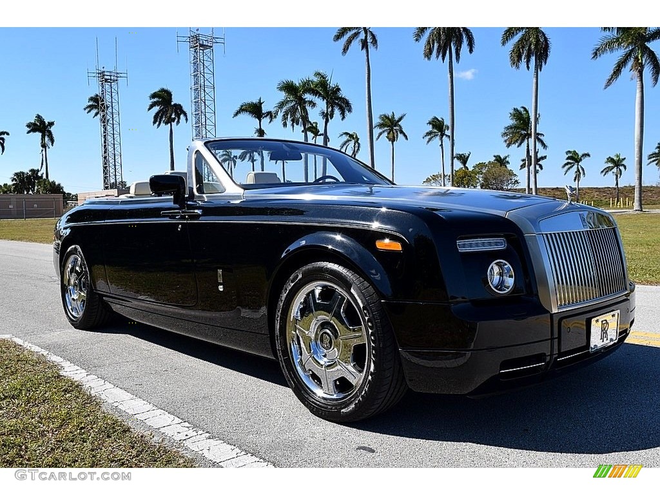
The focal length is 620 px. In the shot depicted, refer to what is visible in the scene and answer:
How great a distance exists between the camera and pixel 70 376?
416 cm

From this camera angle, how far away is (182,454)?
282 centimetres

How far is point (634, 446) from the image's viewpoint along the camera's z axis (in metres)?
2.86

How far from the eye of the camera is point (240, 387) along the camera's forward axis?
3.90 m

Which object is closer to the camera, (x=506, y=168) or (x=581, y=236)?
(x=581, y=236)

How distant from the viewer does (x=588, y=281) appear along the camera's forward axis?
3.30 metres

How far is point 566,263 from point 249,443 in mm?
1827

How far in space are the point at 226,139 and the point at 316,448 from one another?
2.62m

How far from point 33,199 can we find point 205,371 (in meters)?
80.4

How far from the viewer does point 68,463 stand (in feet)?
8.91

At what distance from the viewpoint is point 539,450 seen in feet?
9.33

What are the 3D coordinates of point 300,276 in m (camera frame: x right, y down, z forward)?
(-0.16, 0.16, 3.38)

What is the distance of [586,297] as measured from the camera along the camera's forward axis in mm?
3254

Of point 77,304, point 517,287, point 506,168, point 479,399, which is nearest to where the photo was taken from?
point 517,287

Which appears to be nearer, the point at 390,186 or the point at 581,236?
the point at 581,236

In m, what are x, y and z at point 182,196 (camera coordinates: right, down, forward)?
(-1.04, -0.35, 4.34)

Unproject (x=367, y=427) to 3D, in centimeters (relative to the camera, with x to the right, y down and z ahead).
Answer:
(19, 93, 318)

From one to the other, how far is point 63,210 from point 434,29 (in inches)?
2058

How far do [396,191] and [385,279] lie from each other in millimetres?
930

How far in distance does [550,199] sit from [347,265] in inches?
52.5

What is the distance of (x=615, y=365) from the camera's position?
418 cm

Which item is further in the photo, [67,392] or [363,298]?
[67,392]

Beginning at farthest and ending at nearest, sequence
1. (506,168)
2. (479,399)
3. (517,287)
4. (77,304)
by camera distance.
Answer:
1. (506,168)
2. (77,304)
3. (479,399)
4. (517,287)
